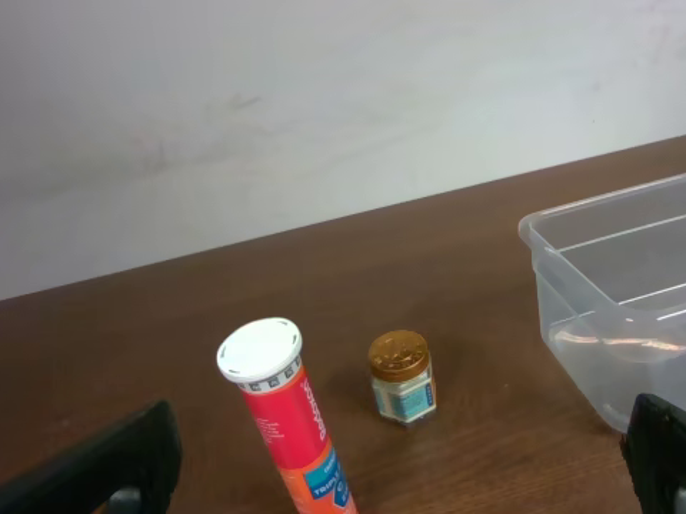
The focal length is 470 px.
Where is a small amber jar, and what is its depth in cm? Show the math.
Pixel: (398, 354)
Edge pixels: (395, 332), (409, 422)
Size in the image = sqrt((409 - 395)**2 + (422 - 332)**2) = 91 px
Actual size ~ 6.0 cm
Distance from the camera = focal length * actual size / size in the image = 470 * 6.0 / 91 = 31.0 cm
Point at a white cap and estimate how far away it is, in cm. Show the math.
Pixel: (260, 347)
Edge pixels: (220, 369), (298, 330)
Size in the image = sqrt((298 - 220)**2 + (369 - 330)**2) = 87 px
Actual size ~ 3.2 cm
Distance from the camera = focal length * actual size / size in the image = 470 * 3.2 / 87 = 17.3 cm
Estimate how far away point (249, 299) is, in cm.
48.4
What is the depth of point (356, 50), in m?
0.541
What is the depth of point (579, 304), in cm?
25.9
